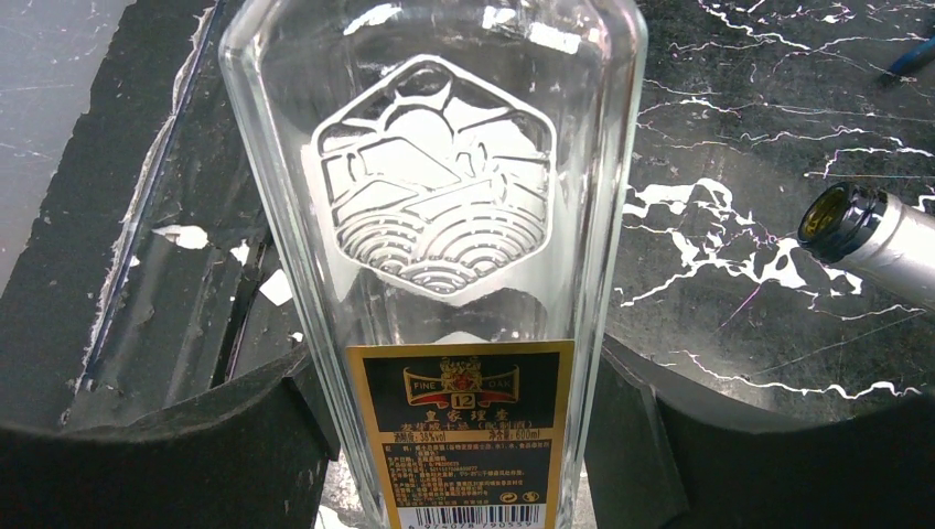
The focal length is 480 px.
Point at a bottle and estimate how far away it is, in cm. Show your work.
Pixel: (864, 234)
Edge pixels: (862, 276), (898, 197)
Size in pixels = √((898 - 862)² + (276 - 197)²) = 87 px
Real size ≈ 2.7 cm
Depth = focal length × real size / size in pixels = 480 × 2.7 / 87 = 14.9 cm
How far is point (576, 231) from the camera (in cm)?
7.8
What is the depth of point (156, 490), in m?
0.052
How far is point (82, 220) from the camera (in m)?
0.255
